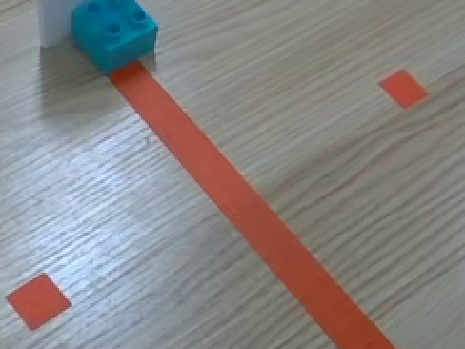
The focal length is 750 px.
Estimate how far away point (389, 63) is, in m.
0.381
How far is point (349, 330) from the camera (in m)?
0.307
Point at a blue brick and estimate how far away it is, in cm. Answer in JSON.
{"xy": [113, 29], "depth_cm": 36.1}
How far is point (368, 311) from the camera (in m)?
0.312
